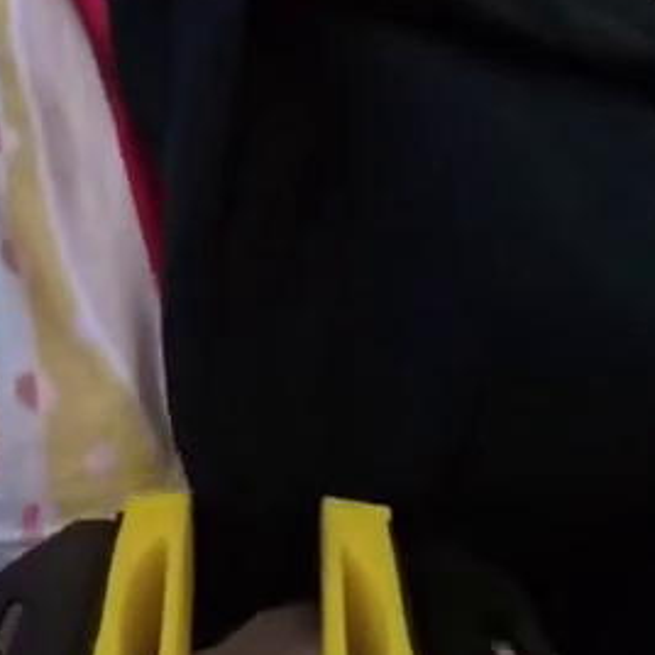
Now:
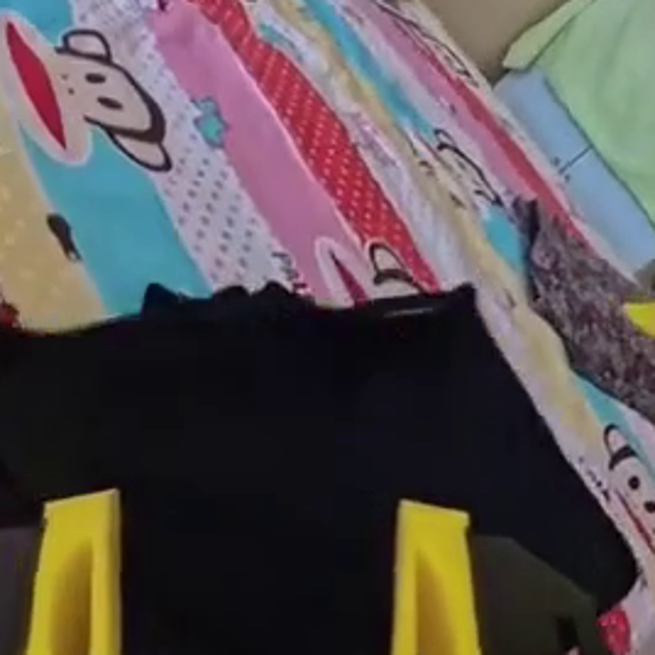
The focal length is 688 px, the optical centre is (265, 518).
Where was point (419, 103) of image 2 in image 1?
out of view
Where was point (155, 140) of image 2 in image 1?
out of view
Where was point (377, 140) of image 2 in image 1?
out of view
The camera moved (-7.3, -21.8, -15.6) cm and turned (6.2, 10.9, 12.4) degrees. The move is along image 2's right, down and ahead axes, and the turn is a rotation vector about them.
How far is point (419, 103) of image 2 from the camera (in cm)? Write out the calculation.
In image 1: out of view, so can't triangulate
Estimated depth: about 93.6 cm
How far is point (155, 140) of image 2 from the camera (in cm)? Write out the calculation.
In image 1: out of view, so can't triangulate
Estimated depth: about 51.7 cm
